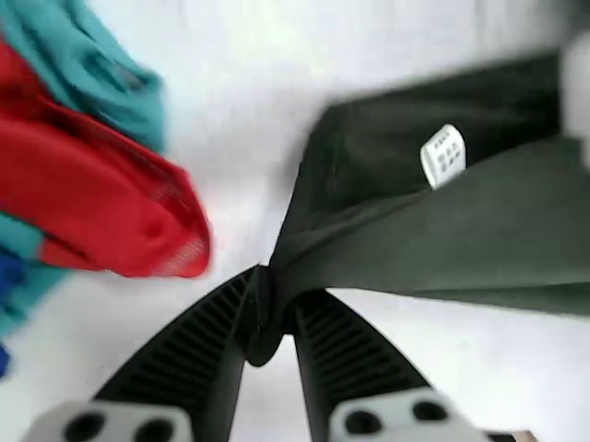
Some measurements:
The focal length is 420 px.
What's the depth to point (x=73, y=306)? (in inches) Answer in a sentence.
Point (x=73, y=306) has a depth from the camera of 9.1 in.

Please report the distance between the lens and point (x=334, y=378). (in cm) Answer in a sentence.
From the viewpoint of this photo, point (x=334, y=378) is 8.7 cm away.

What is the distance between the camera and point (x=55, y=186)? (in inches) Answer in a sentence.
From the viewpoint of this photo, point (x=55, y=186) is 7.1 in away.

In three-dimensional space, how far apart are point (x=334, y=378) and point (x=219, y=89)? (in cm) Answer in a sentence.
The distance separating point (x=334, y=378) and point (x=219, y=89) is roughly 15.1 cm.

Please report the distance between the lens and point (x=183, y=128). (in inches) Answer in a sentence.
The camera is separated from point (x=183, y=128) by 8.0 in.

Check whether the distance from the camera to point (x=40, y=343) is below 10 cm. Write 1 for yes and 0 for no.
0

